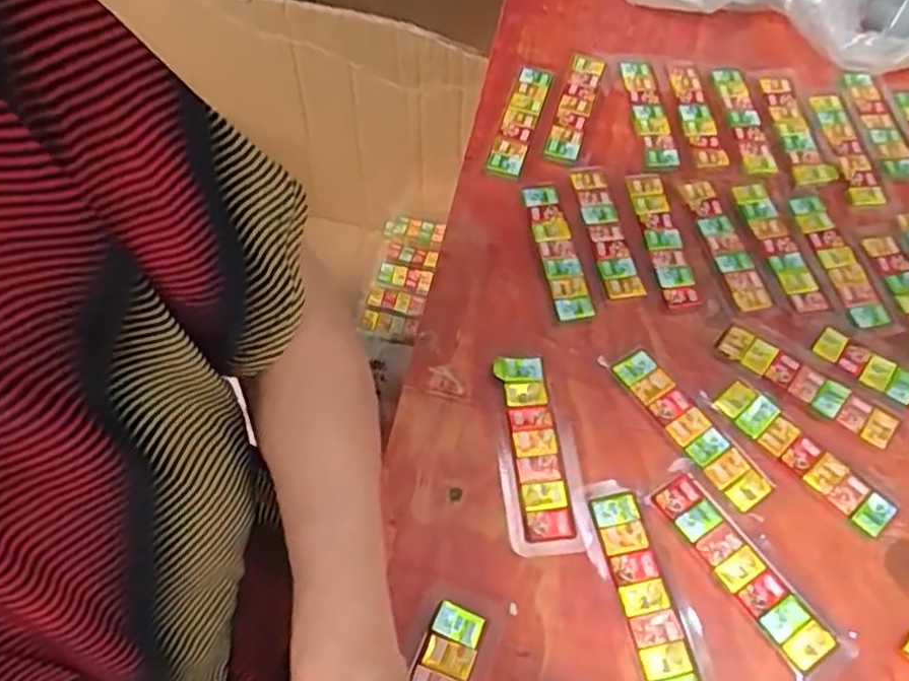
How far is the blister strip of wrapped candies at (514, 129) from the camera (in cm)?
53.7
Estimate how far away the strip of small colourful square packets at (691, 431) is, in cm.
42.7
